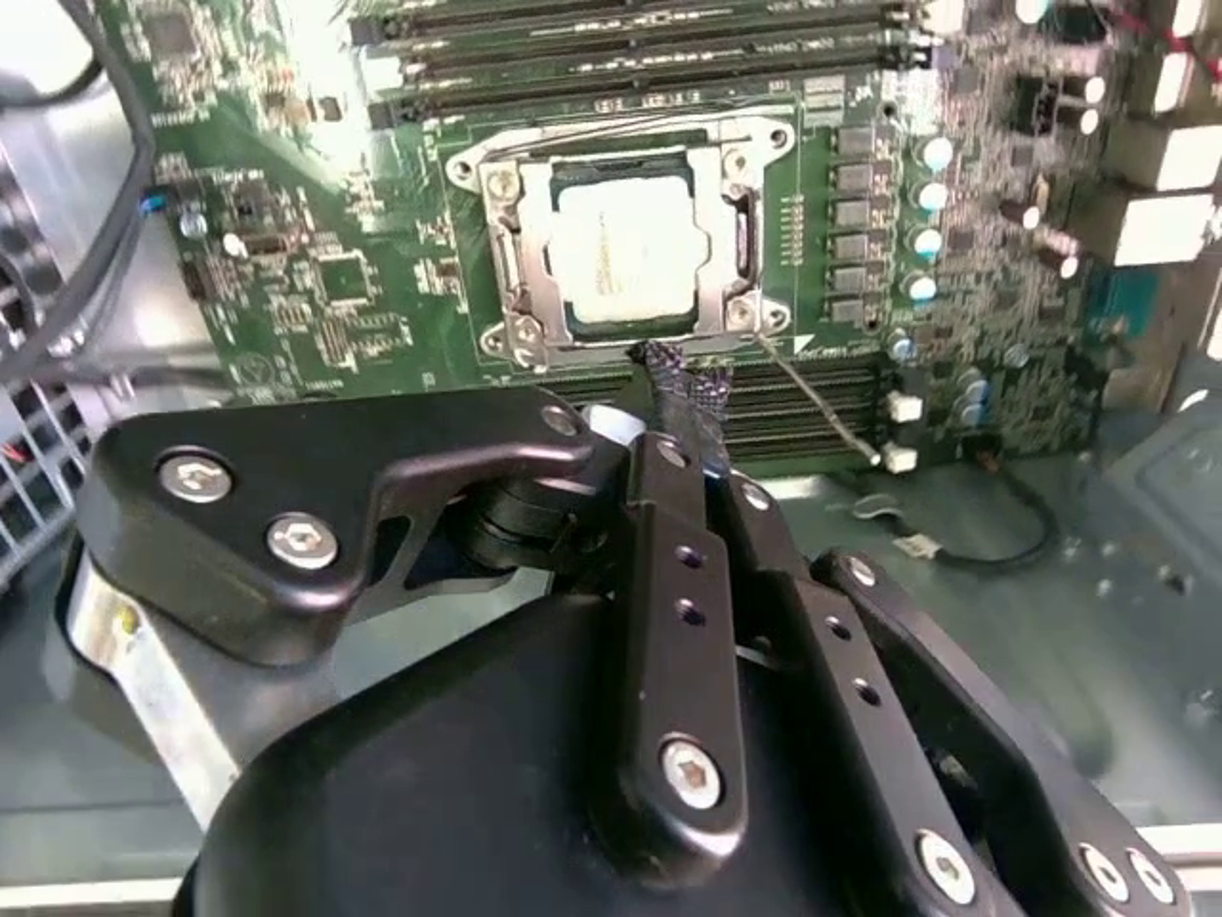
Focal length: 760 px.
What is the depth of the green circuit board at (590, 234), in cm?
23.8
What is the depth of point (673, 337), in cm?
24.6
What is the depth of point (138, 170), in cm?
20.8
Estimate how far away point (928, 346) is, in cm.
25.4
